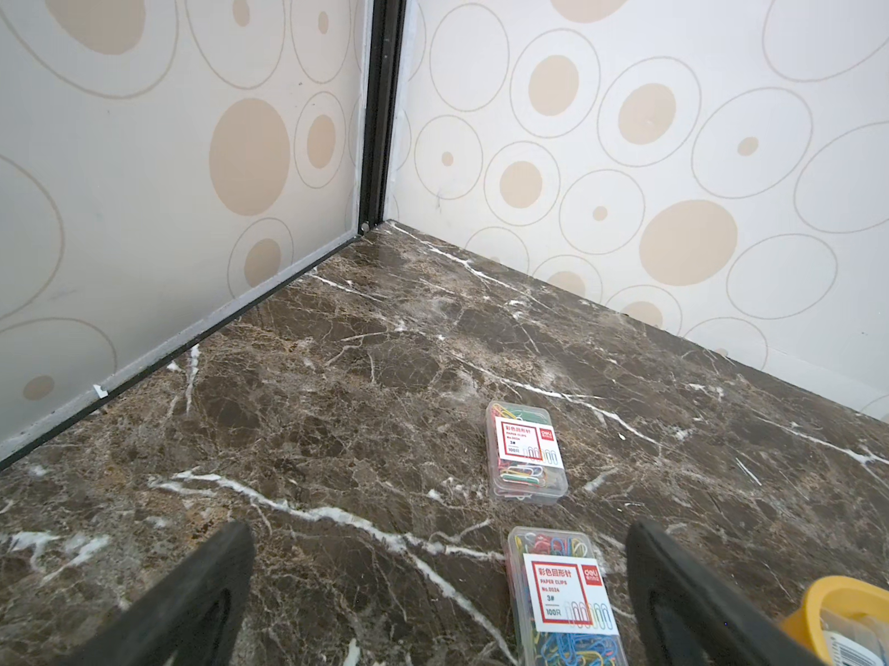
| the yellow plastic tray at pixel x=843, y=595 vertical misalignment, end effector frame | down by 4.7 in |
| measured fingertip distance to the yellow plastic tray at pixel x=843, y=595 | 10.0 in |
